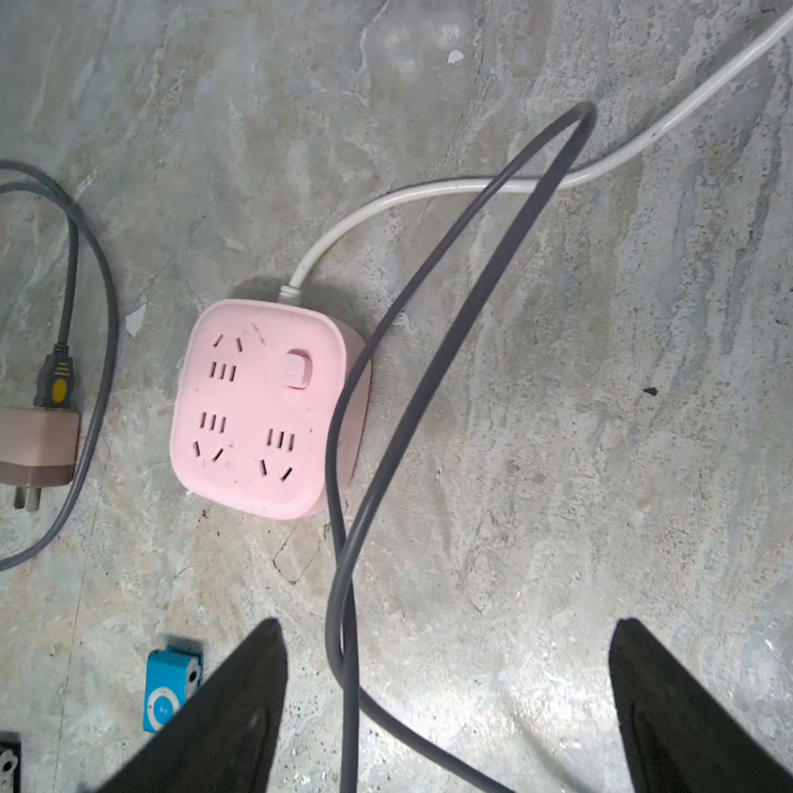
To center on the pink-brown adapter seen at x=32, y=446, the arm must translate left.
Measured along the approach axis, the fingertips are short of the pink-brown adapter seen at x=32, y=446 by 16.8 cm.
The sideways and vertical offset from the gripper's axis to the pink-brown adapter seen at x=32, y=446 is 25.6 cm to the left and 6.3 cm down.
